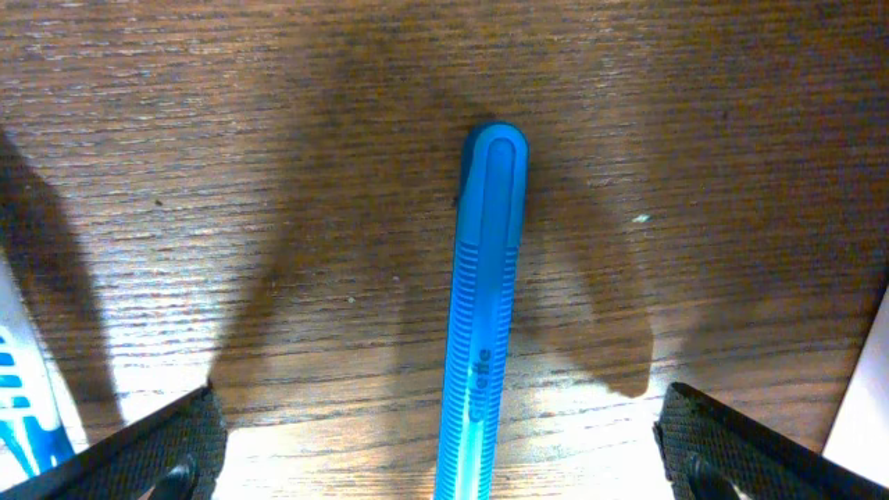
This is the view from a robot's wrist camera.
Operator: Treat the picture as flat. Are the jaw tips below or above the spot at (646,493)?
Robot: The jaw tips appear above the spot at (646,493) in the picture.
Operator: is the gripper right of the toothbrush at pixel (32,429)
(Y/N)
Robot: Y.
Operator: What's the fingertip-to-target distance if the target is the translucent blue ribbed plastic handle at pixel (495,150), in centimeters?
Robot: 5.6 cm away.
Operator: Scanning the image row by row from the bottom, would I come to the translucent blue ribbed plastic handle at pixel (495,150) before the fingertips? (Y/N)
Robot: N.
